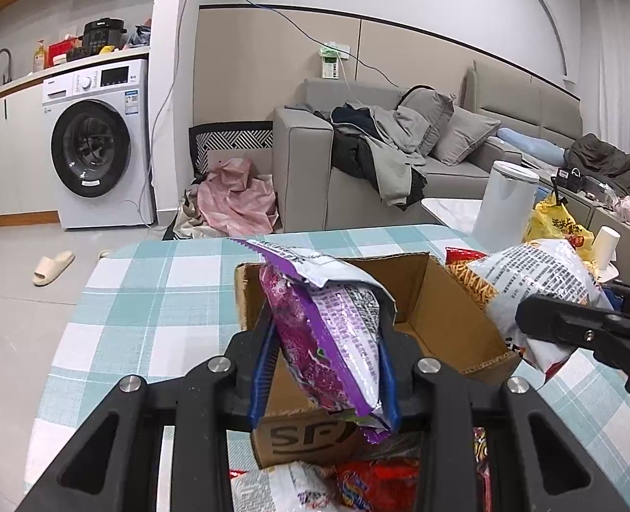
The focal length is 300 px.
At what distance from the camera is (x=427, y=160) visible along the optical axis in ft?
4.954

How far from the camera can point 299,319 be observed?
0.315 ft

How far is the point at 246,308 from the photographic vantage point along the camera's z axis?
238 mm

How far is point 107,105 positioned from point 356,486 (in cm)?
154.6

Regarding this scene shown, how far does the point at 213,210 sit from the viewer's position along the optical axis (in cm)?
145.2

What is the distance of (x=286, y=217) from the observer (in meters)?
1.362

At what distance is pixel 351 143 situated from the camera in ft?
4.005

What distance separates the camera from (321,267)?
10.3 cm

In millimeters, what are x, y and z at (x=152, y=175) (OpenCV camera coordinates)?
(-815, -381, 1313)

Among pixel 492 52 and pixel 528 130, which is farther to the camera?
pixel 528 130

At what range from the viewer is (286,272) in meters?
0.100

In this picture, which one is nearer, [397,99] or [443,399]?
[443,399]

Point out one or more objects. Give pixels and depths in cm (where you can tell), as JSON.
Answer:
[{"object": "open cardboard box", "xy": [451, 309], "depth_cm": 27.0}, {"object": "white bin", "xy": [504, 201], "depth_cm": 63.2}, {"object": "paper cup", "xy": [605, 241]}, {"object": "yellow bag", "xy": [559, 226], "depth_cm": 70.5}, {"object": "washing machine", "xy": [97, 142], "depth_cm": 115.4}, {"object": "teal checked cloth", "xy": [161, 294], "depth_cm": 36.8}]

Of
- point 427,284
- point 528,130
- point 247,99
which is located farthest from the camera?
point 528,130

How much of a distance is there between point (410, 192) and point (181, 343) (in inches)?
47.64

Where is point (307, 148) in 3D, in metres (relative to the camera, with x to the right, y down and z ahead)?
(-0.032, -0.430, 1.164)

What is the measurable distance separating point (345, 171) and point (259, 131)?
2.768 feet

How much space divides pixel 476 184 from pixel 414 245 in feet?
3.964
